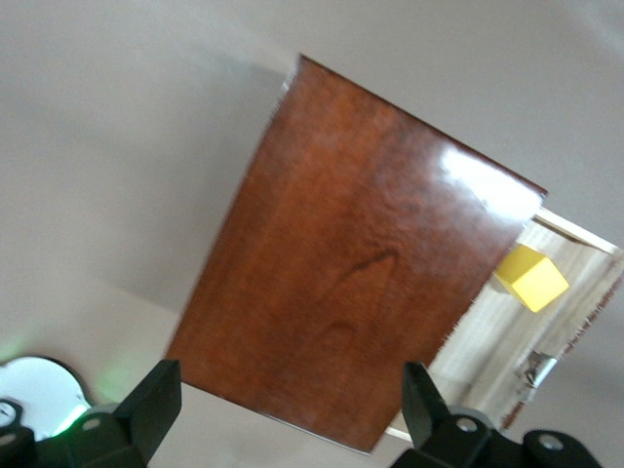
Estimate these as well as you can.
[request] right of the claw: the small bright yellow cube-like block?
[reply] Yep.
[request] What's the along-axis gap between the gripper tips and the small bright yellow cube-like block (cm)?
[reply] 25.0 cm.
